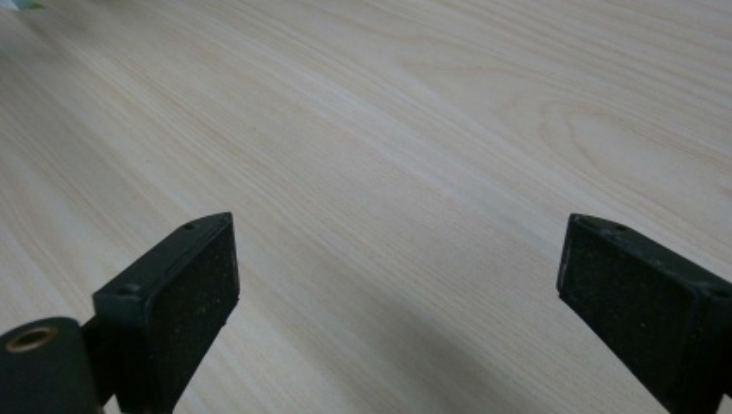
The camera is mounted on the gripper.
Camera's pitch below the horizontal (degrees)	66
